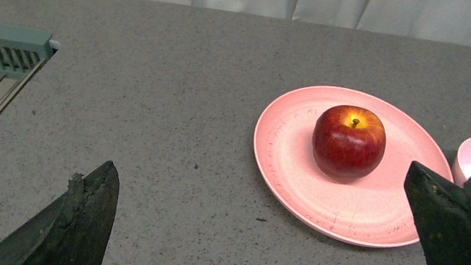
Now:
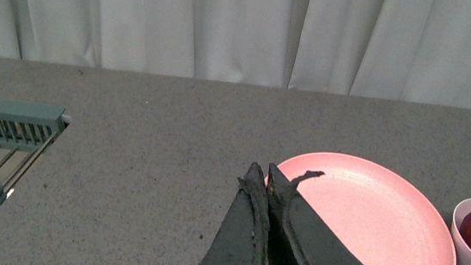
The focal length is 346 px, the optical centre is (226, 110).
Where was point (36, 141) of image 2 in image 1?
[24, 69]
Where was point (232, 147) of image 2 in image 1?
[230, 78]
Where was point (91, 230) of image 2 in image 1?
[82, 158]
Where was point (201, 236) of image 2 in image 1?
[196, 167]
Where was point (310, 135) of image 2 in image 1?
[313, 69]
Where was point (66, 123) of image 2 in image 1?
[55, 49]
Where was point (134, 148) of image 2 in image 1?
[127, 77]
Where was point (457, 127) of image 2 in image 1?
[466, 66]
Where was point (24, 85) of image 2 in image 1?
[8, 7]
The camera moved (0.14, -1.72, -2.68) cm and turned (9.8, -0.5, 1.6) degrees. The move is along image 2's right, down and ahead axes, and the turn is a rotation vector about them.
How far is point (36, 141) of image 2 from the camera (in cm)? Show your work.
Same point in image 1: (24, 69)
Lens distortion: small
Corrected for the turn = (24, 69) rotated by (-9.8, 0.5, -1.6) degrees = (29, 134)
Disparity in x = 29 - 36 = -7 px, too small to triangulate
Depth ≈ 64.0 cm
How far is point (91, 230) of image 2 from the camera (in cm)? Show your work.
Same point in image 1: (82, 158)
Lens distortion: small
Corrected for the turn = (82, 158) rotated by (-9.8, 0.5, -1.6) degrees = (82, 224)
Disparity in x = 82 - 91 = -9 px, too small to triangulate
Depth ≈ 41.5 cm
